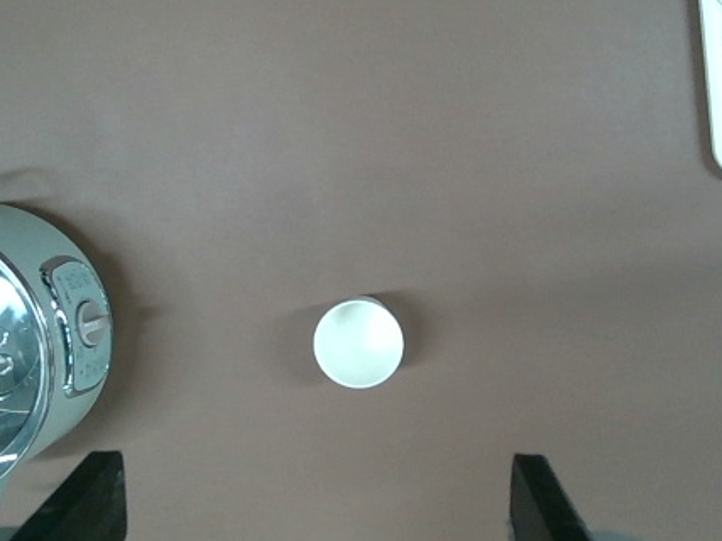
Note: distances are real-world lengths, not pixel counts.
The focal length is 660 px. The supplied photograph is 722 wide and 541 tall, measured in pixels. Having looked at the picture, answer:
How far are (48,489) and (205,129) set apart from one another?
407mm

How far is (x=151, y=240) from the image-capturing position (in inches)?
25.46

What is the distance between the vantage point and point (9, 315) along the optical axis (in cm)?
54.2

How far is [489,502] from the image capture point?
0.669 metres

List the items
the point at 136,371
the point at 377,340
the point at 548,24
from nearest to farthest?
the point at 377,340 → the point at 548,24 → the point at 136,371

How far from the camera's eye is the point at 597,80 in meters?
0.611

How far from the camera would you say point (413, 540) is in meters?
0.678

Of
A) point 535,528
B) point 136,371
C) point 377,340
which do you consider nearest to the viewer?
point 535,528

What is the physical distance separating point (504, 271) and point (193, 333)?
0.314 m

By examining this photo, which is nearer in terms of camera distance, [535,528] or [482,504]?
[535,528]

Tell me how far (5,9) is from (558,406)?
0.667 meters

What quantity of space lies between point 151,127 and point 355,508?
432 millimetres

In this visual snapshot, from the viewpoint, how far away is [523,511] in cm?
14.1

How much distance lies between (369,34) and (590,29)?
0.208 meters

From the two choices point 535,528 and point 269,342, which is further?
point 269,342

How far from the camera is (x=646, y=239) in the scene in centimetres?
62.9

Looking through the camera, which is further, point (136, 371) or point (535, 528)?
point (136, 371)

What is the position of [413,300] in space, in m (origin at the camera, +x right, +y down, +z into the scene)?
(0.051, 0.028, 0.645)

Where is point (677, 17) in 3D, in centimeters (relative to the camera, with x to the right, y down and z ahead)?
(29.6, -23.7, 60.1)

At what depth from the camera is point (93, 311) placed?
584 millimetres

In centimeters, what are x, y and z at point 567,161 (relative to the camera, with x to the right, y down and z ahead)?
(19.7, -10.4, 62.2)

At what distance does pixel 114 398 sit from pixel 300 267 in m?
0.234

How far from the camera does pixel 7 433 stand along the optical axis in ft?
1.825
